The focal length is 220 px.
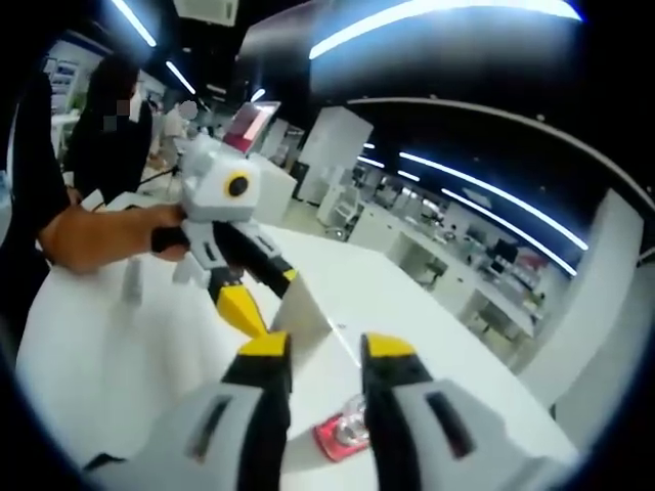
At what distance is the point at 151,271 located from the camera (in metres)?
0.298

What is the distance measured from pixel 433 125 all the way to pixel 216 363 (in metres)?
4.342

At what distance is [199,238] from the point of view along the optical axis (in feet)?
0.570

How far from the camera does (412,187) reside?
5.460 m

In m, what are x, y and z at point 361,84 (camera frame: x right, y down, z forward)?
(0.625, -2.819, 3.043)

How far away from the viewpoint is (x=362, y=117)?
15.454 ft

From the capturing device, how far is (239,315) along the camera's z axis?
0.151 m

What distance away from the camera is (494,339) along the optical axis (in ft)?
6.712

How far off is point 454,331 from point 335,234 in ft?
10.684

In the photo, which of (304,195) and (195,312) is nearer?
(195,312)

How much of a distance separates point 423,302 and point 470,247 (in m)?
5.055

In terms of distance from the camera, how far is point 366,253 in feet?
3.265

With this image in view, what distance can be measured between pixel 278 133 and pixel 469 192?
17.887 ft

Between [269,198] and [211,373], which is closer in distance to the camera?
[211,373]

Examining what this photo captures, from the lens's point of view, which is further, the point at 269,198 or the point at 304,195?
the point at 304,195

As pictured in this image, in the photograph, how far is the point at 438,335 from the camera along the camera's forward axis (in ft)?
1.832

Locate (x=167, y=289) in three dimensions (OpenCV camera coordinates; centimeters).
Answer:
(-27.4, 8.3, 28.9)
